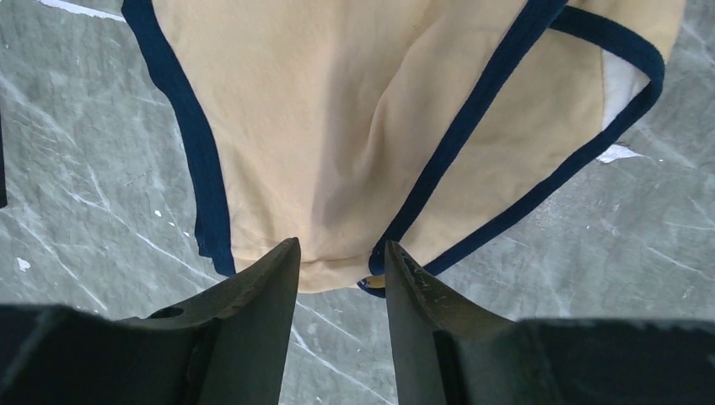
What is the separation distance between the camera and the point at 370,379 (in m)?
0.224

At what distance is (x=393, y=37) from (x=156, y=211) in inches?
6.53

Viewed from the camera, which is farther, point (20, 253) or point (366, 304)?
point (20, 253)

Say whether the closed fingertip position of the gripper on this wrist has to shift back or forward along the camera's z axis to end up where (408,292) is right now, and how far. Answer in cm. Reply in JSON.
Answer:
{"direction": "back", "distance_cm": 6.0}

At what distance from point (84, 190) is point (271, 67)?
0.153 meters

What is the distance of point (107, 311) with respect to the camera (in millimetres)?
257

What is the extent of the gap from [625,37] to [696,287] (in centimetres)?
11.5

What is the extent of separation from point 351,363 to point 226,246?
0.104m

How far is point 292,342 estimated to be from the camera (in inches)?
8.94

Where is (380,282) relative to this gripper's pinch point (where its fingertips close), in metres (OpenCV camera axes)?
(0.019, 0.023, 0.040)

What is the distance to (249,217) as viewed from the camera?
0.184 meters

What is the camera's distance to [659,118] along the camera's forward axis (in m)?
0.139

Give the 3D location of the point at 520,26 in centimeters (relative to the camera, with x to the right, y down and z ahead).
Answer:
(5.6, -6.0, 12.2)

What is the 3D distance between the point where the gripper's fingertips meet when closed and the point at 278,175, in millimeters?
52

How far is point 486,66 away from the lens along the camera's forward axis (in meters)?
0.130

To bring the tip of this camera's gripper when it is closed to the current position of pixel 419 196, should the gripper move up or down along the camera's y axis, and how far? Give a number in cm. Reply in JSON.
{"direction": "up", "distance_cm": 2.1}

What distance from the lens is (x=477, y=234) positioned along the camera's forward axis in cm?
17.1

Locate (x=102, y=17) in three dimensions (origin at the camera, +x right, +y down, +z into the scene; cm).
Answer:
(-12.4, -9.1, 17.5)

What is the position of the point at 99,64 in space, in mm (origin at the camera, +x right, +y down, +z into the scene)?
(-132, -72, 185)

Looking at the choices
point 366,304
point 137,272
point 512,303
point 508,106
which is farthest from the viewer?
point 137,272

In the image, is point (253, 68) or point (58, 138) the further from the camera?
point (58, 138)

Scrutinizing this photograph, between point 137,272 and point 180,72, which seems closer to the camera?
point 180,72

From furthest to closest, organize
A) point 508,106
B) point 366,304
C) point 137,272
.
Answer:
point 137,272 > point 366,304 > point 508,106

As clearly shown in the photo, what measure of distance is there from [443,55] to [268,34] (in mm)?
71

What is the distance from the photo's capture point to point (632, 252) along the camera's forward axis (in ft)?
0.524

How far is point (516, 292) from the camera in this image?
0.589ft

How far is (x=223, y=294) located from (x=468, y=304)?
58 mm
